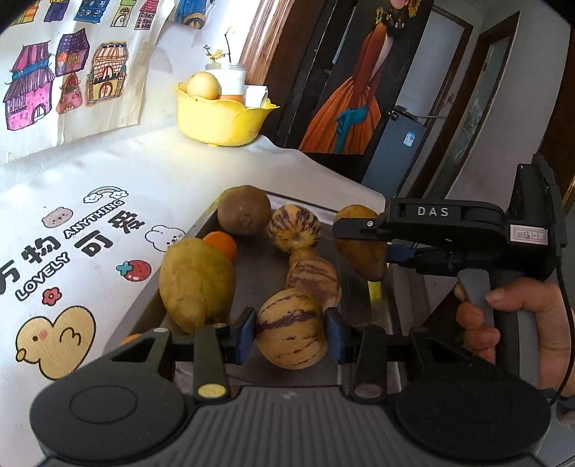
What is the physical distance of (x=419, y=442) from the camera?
0.123 ft

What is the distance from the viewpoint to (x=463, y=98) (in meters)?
1.63

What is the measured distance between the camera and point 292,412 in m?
0.05

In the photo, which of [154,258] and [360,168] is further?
[360,168]

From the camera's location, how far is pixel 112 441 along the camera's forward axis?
34 millimetres

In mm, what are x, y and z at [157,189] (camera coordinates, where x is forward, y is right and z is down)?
(298, -165, -75)

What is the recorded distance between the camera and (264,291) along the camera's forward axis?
0.733 feet

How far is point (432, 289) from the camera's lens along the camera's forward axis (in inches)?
47.82

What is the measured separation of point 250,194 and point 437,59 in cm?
245.2

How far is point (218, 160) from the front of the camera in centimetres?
42.0

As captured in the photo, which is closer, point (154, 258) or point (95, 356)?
point (95, 356)

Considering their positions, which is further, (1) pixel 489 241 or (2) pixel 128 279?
(2) pixel 128 279

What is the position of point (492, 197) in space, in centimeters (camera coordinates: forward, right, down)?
(90.9, 89.5, -23.2)

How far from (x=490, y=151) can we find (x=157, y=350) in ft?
4.97

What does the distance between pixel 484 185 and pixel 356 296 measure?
1.21 m

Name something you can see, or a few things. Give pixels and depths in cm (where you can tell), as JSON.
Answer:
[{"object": "kiwi", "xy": [244, 210], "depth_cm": 25.1}, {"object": "metal tray", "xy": [262, 266], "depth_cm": 24.8}, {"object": "yellow bowl", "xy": [222, 118], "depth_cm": 40.7}, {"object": "orange", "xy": [221, 244]}, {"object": "yellow-green mango", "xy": [196, 283], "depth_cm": 14.9}]

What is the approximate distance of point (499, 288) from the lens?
0.14 m

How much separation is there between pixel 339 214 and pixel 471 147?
5.037 feet
